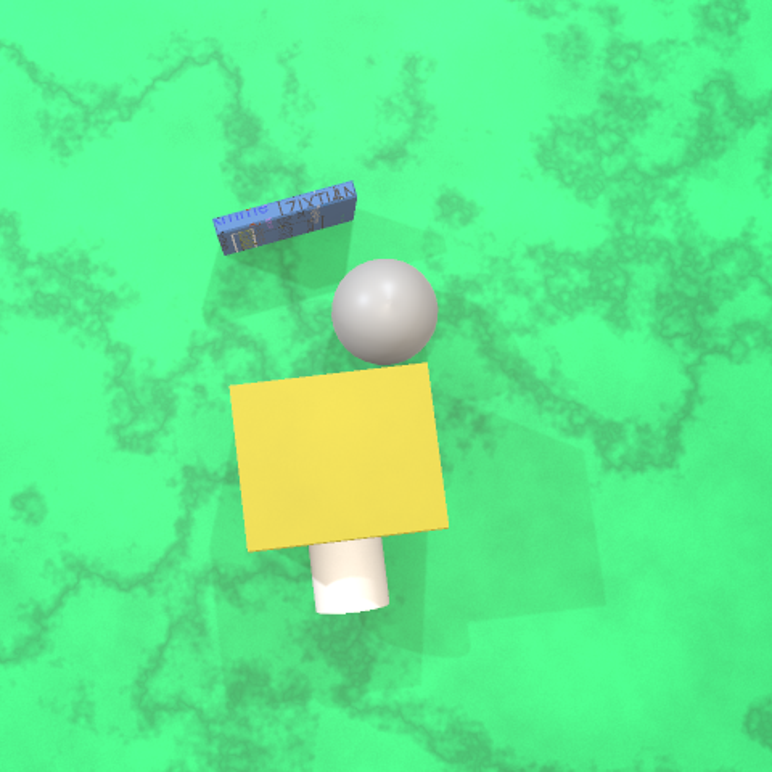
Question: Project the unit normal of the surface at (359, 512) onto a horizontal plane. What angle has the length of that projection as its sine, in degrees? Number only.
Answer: 0

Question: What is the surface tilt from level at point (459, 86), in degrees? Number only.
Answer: 0

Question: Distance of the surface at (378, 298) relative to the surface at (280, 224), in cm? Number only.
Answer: 5.4

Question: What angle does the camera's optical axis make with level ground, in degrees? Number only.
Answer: 82

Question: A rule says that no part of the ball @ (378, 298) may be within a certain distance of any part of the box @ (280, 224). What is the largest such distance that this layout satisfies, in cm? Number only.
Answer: 2.4

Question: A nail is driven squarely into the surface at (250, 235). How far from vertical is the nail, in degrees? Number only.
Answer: 90

